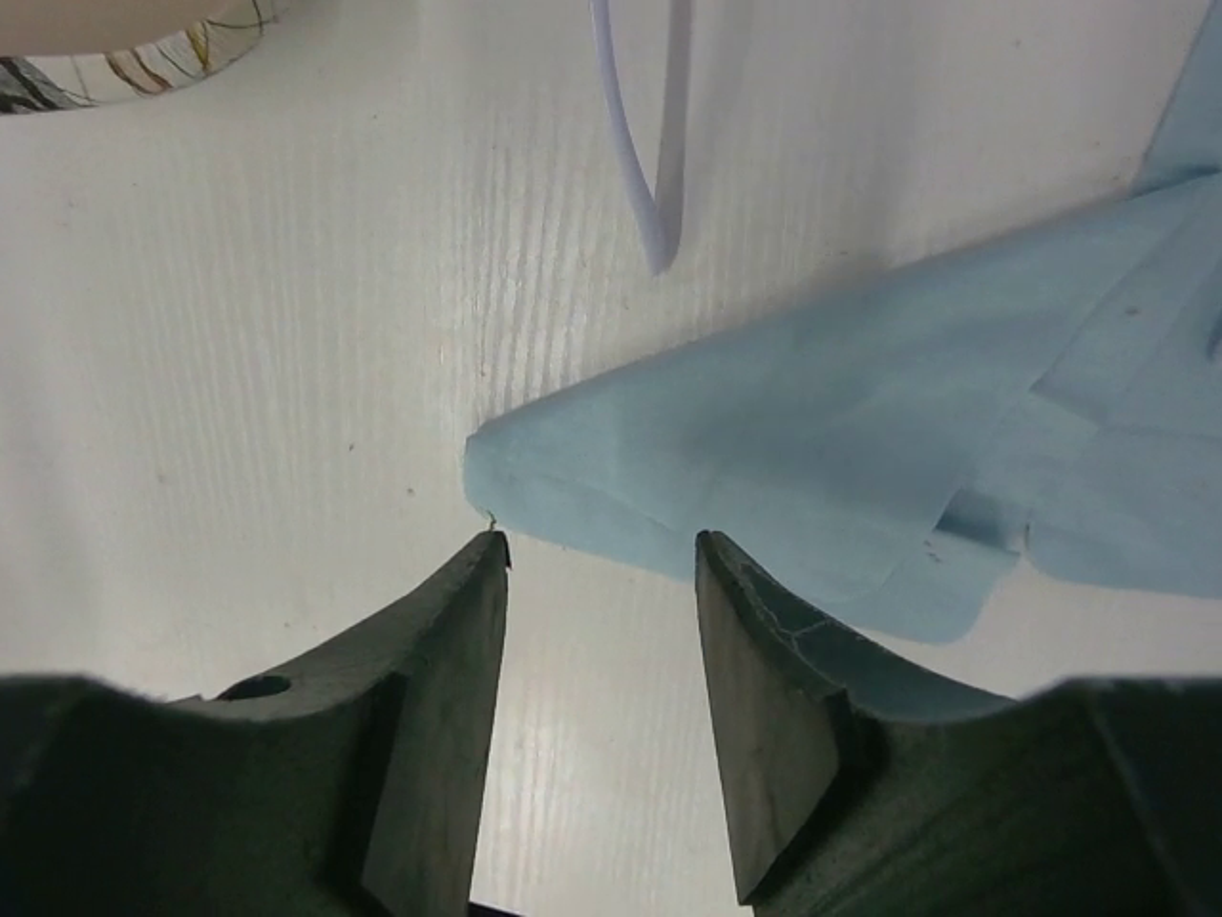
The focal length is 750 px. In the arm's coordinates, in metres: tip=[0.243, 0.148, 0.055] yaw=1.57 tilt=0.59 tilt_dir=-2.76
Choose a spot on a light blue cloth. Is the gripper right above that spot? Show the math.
Light blue cloth: pixel (1016, 392)
Where the gripper would land: (643, 473)
Gap right in the image ~ 0.082 m
Gap up in the image ~ 0.026 m
Image right, in the arm's axes = (cos(yaw), sin(yaw)) = (cos(1.57), sin(1.57)) = (0.001, 1.000)
Image up, in the arm's axes = (-sin(yaw), cos(yaw)) = (-1.000, 0.001)
Move = gap right * image right + gap up * image up = 0.082 * (0.001, 1.000) + 0.026 * (-1.000, 0.001) = (-0.026, 0.082) m
Target = tip + move = (0.243, 0.148) + (-0.026, 0.082) = (0.217, 0.230) m
Length of the move = sqrt((-0.026)**2 + 0.082**2) = 0.086 m
Lined up (within 0.02 m)? 0.086 >= 0.02, so no
